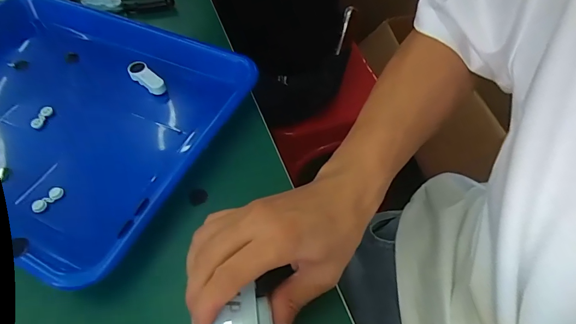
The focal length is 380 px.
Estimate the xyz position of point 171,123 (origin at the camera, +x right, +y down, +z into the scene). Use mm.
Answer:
(-109, -36, 357)

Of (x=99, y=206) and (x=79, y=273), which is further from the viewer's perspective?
(x=99, y=206)

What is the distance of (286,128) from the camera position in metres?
0.733

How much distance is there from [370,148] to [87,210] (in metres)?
0.223

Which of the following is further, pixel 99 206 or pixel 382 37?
pixel 382 37

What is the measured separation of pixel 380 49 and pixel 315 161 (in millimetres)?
685

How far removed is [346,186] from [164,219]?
0.475ft

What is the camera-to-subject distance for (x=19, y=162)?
322mm

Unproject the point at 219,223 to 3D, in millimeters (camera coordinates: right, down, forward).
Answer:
(-44, 39, 245)

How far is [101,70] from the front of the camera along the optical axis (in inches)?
15.66

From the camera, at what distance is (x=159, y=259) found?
0.289 metres

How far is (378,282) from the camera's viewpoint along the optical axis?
353 mm

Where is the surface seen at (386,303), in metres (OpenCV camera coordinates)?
(0.086, 0.123, 0.332)

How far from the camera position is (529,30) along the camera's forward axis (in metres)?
0.238

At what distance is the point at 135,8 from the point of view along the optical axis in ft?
1.463

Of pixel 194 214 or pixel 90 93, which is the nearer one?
pixel 194 214

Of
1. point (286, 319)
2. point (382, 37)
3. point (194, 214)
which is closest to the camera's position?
point (286, 319)

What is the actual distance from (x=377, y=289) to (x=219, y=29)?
0.331 meters

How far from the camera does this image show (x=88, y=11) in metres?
0.404

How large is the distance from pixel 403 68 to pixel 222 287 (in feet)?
0.725

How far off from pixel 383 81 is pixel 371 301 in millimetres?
195

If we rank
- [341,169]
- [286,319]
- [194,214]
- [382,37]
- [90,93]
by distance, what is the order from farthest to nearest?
1. [382,37]
2. [90,93]
3. [194,214]
4. [341,169]
5. [286,319]

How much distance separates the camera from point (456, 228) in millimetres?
329
